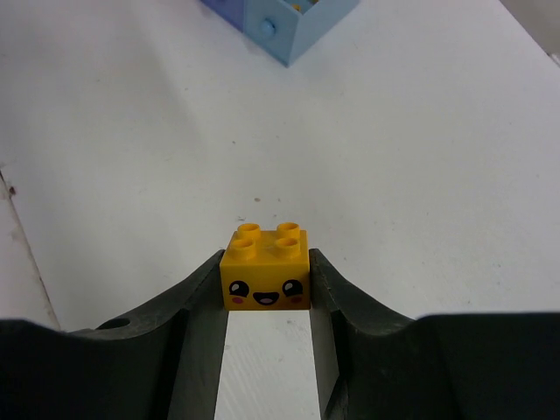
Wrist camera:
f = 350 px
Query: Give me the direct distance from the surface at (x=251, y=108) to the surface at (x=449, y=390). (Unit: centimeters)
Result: 38.8
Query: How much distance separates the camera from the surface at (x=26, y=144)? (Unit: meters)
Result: 0.337
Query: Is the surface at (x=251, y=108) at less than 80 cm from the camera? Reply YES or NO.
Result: YES
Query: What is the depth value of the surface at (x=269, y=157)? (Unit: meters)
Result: 0.373
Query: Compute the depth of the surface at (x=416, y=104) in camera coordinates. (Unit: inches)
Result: 16.9
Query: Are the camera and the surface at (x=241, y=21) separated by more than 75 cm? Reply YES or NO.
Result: NO
